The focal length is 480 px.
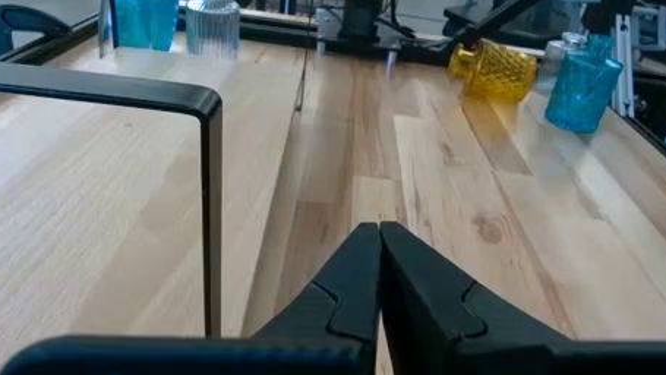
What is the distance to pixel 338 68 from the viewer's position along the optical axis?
653 millimetres

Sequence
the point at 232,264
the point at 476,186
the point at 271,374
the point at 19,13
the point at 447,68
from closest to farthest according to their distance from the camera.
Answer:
the point at 271,374
the point at 232,264
the point at 476,186
the point at 19,13
the point at 447,68

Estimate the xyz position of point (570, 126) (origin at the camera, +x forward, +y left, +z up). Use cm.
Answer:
(56.9, -28.9, 7.4)

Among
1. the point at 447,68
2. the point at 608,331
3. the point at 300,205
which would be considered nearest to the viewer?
the point at 608,331

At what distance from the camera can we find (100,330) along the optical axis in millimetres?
206

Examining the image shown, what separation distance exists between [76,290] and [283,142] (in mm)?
181

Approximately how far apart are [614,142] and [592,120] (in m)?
0.04

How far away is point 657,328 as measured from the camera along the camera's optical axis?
12.06 inches

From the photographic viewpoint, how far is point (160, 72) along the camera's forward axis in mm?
445

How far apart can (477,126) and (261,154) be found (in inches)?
11.71

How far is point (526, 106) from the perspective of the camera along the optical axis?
61.3 centimetres

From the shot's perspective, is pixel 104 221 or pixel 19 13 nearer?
pixel 104 221

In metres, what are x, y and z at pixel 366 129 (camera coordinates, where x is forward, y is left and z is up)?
(0.502, -0.036, 0.062)

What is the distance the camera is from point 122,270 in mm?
236

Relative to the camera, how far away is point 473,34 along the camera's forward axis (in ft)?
2.23

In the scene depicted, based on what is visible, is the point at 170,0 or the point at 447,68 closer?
the point at 170,0

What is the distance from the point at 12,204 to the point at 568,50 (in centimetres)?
58.0

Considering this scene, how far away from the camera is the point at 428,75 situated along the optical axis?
668mm

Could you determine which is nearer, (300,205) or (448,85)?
(300,205)

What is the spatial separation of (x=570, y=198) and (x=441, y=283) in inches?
16.11

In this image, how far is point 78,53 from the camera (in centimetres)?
57.4

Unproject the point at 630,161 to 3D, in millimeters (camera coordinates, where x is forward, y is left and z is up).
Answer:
(513, -327, 28)

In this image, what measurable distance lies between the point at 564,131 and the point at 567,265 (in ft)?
0.88
